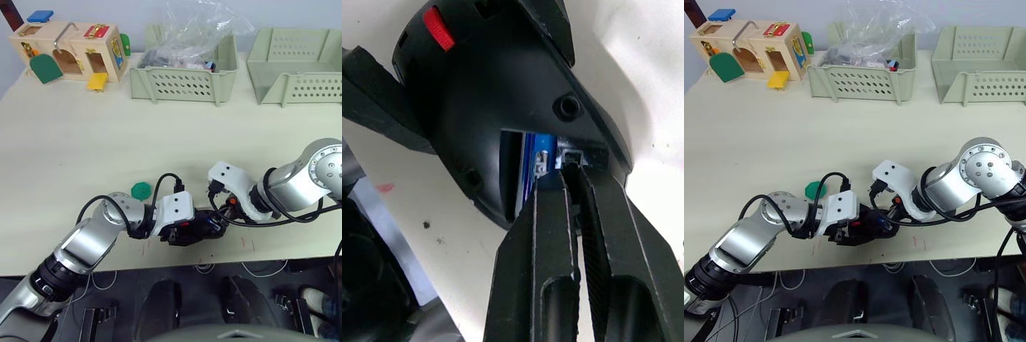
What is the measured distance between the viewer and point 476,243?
14.9 cm

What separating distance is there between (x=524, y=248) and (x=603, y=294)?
18 millimetres

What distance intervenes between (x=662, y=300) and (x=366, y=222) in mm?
328

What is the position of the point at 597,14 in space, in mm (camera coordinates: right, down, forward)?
(32, -60, 118)

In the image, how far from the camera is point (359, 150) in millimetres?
153

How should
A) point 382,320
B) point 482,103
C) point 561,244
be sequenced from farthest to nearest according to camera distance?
point 382,320 > point 482,103 > point 561,244

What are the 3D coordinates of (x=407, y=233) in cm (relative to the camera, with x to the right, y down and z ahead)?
(-4.8, 2.9, 15.4)

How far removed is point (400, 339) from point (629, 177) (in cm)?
27.7

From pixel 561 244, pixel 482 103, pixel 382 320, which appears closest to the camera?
pixel 561 244

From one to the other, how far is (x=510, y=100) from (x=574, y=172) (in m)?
0.031

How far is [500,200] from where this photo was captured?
11.2 cm

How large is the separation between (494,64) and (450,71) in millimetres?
16

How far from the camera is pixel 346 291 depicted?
27.3 cm

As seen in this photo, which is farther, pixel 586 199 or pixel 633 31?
pixel 633 31

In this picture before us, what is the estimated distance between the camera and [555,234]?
0.219 feet

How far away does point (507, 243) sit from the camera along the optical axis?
0.069 meters

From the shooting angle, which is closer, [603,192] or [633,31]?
[603,192]

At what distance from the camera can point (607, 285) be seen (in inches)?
2.35

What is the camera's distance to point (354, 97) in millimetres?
103

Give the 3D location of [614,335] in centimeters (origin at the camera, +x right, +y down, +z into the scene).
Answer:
(2.0, 3.2, 6.3)

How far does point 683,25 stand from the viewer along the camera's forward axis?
11.0 cm

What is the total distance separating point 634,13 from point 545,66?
0.044 metres

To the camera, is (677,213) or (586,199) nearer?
(586,199)
